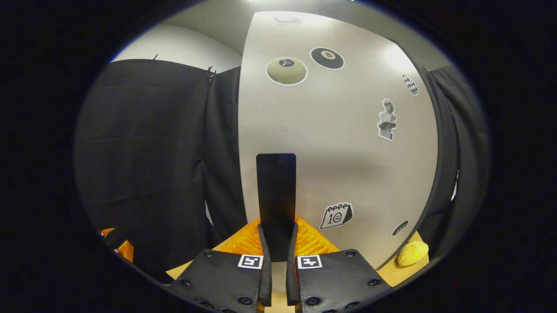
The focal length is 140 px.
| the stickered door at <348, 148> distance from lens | 5.4 in |
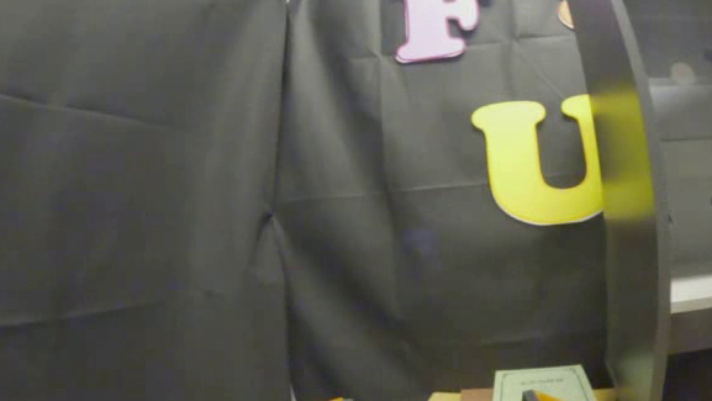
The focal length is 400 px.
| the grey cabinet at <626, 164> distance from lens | 18.0 in |
